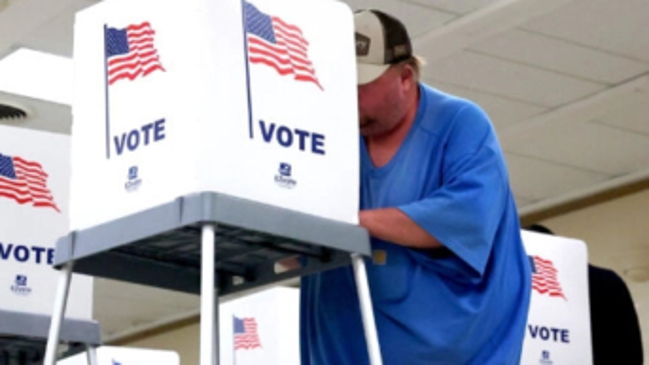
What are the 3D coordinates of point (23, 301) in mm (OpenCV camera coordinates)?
(-592, 235, 2931)

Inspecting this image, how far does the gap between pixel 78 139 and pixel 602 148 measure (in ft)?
16.4

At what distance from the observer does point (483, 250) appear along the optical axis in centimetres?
214

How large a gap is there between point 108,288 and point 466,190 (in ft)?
24.0

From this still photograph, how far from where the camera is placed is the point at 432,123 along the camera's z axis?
2.31m

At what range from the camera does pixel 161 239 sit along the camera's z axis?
2.04m

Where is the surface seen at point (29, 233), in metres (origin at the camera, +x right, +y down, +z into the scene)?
(-0.59, 0.10, 2.98)

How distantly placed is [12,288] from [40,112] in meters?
3.57

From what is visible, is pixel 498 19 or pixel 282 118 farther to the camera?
pixel 498 19

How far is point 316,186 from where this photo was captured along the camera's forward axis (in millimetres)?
2085

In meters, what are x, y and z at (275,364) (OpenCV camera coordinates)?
(-0.16, 0.58, 4.85)

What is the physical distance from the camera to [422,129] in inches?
91.2

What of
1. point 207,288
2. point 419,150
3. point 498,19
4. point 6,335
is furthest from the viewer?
point 498,19

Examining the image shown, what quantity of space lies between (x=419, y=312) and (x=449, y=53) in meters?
3.68

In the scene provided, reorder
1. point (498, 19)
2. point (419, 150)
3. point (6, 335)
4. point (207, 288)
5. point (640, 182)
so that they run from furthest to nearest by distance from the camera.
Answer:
point (640, 182) > point (498, 19) > point (6, 335) > point (419, 150) > point (207, 288)

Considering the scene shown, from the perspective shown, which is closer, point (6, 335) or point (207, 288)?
point (207, 288)

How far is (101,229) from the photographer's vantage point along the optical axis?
2.05 m

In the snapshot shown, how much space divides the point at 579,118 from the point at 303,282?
427cm

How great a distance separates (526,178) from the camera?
7.35 m

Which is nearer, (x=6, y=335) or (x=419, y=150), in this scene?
(x=419, y=150)

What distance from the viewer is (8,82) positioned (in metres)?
6.05

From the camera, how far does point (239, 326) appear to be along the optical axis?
5102 millimetres

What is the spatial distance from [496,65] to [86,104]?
12.9ft
